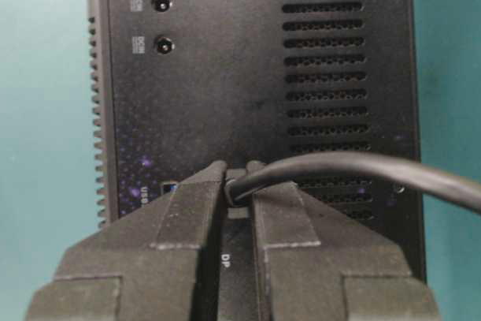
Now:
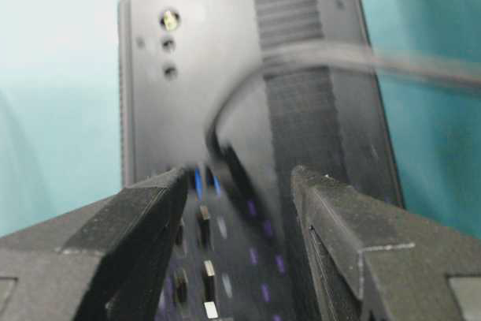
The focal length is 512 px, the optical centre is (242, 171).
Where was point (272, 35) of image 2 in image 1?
[298, 6]
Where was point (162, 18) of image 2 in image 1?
out of view
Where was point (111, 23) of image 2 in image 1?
out of view
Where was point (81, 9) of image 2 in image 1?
out of view
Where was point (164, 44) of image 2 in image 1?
out of view
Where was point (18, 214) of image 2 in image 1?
out of view
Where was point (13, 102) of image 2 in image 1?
out of view
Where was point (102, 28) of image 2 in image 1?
out of view
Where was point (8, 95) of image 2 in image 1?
out of view
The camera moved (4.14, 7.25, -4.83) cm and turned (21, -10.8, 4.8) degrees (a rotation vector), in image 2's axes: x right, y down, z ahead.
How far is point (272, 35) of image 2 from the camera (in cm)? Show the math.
In image 1: (298, 6)
Lens distortion: small
Corrected for the turn = (298, 6) rotated by (-21, 10.8, -4.8) degrees = (388, 189)
Disparity in y = 189 - 35 = 154 px
Pixels from centre = 189 - 171 = 18 px
Depth = (focal length × move down - pixels from centre × move ahead) / disparity = (512 × 7.25 - 18 × (-4.83)) / 154 = (3712 - (-86.94)) / 154 = 3798.94 / 154 = 24.7 cm
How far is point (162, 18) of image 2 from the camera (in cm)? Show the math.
In image 1: out of view, so can't triangulate
Depth by eye ≈ 25.7 cm
